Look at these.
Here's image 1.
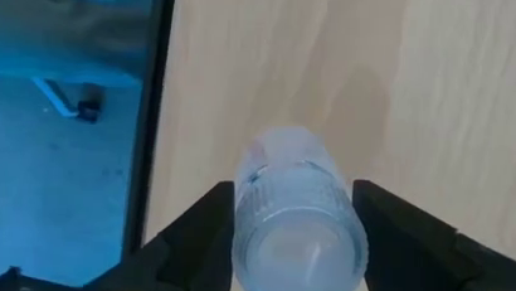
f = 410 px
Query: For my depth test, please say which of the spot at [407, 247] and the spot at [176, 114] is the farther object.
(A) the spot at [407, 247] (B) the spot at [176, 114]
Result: B
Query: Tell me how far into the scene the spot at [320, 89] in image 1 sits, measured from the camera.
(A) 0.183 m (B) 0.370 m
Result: A
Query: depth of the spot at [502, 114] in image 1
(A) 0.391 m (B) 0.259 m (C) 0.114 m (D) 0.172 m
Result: D
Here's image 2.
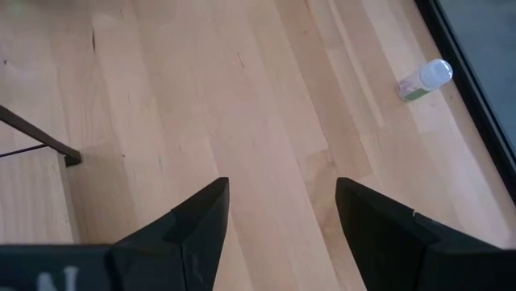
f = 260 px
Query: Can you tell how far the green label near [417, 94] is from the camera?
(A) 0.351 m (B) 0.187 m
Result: A
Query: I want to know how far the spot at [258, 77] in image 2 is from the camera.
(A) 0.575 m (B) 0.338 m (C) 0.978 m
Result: B
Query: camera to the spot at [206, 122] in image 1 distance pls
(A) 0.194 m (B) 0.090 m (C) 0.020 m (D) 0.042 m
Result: A
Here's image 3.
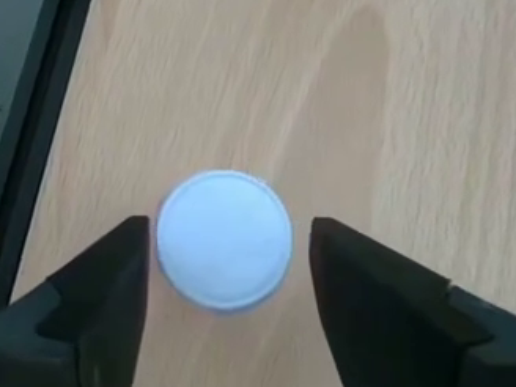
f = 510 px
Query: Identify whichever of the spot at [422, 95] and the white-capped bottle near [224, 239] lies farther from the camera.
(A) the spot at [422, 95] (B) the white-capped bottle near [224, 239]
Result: A
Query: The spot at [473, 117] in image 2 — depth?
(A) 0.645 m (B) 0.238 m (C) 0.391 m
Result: C
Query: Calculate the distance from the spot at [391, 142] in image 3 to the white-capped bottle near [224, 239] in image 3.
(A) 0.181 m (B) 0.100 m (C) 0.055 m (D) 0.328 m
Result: B
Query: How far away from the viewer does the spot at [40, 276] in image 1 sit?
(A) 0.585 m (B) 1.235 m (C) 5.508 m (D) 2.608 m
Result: B
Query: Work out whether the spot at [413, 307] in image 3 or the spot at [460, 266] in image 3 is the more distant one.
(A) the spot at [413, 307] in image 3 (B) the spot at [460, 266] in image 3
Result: B
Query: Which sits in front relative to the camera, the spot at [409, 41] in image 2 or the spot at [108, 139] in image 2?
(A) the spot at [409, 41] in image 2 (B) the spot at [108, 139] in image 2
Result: B
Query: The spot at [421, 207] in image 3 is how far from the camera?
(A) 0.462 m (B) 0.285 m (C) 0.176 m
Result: C
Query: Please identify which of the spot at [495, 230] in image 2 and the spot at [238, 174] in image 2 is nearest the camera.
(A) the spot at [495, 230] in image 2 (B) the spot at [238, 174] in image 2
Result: B
